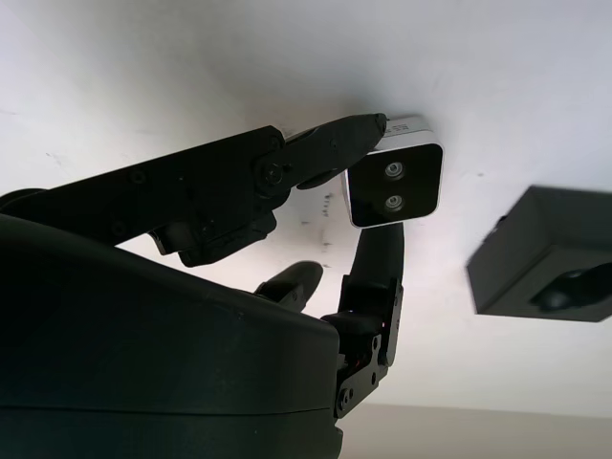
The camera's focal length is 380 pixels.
the box @ (546, 252) camera distance - 18.1 centimeters
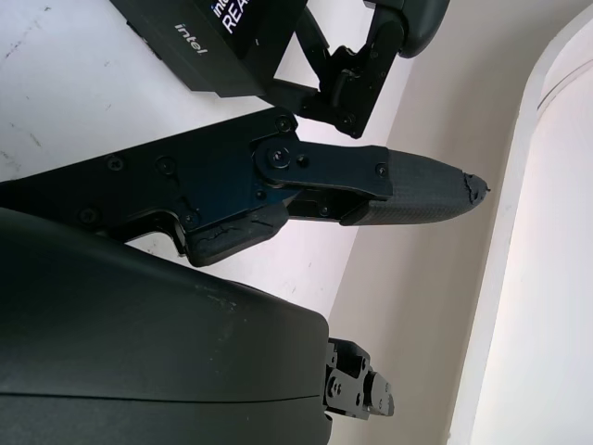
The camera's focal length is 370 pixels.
the white tabletop @ (65, 103) camera distance - 17.9 centimeters
